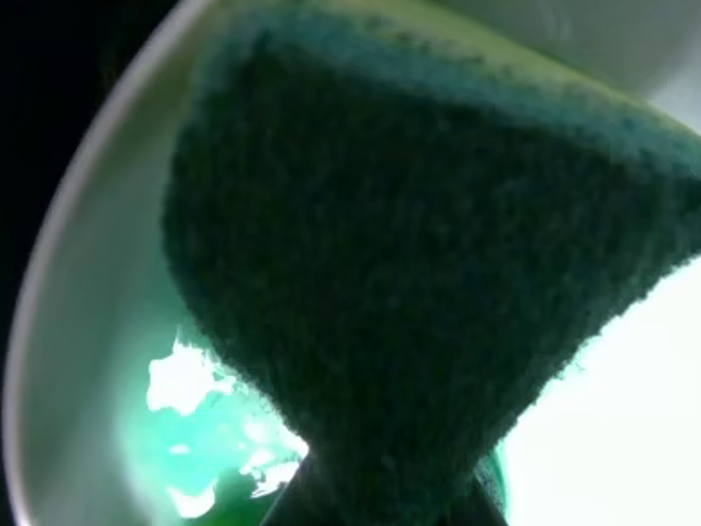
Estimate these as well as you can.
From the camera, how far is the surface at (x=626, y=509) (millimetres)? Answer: 127mm.
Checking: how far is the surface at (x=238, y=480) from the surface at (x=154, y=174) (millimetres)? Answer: 58mm
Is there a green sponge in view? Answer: Yes.
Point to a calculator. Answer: I can't spot any calculator.
